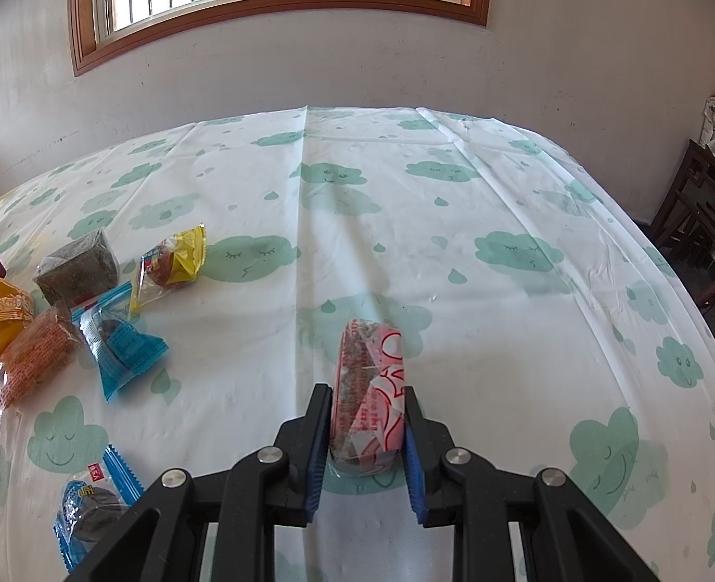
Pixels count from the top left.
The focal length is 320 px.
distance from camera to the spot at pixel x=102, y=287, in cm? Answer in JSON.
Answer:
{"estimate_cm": 16.2}
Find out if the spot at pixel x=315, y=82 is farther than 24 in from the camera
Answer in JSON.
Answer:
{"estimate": true}
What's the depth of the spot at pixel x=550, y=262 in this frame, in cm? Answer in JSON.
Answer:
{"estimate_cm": 19.7}
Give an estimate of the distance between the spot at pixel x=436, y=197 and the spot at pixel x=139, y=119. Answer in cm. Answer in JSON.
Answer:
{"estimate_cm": 124.5}
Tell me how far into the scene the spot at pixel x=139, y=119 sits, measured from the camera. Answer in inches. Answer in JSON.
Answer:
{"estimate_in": 34.7}
